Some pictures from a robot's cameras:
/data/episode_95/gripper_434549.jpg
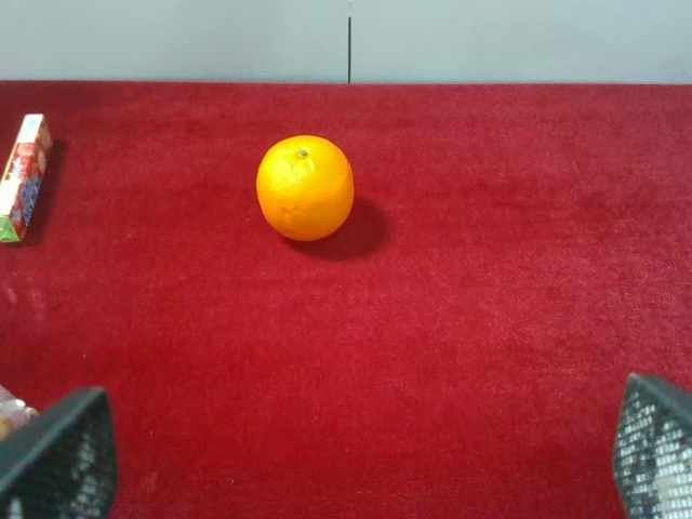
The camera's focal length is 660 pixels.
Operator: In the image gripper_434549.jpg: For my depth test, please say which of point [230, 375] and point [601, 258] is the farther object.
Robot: point [601, 258]
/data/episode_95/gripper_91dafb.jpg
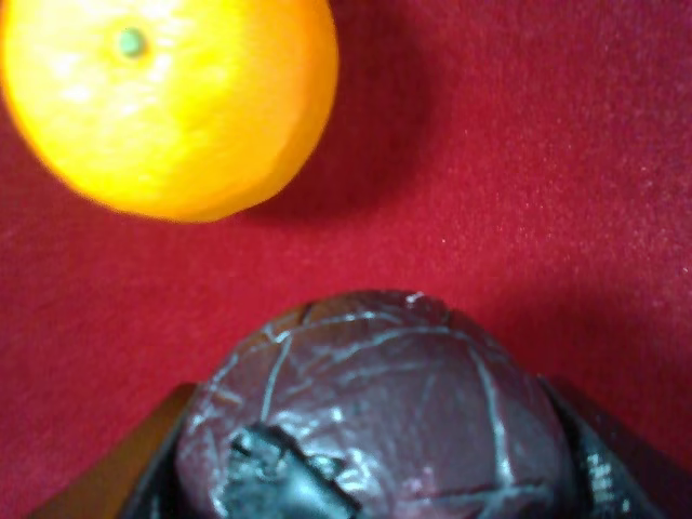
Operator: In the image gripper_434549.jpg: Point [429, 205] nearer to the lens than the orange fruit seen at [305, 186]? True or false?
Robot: false
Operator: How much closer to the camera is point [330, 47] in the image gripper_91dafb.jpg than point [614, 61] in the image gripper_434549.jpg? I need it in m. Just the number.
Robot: 0.545
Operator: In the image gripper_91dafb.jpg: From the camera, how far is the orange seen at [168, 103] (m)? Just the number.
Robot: 0.131
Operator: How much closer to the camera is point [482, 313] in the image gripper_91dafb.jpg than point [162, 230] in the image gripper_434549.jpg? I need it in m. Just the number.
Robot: 0.315
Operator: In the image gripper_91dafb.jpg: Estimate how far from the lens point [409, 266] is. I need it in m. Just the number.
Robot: 0.204
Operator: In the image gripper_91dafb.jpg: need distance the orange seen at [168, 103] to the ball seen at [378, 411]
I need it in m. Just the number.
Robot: 0.081
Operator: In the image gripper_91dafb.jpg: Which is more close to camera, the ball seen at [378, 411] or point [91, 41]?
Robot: ball seen at [378, 411]
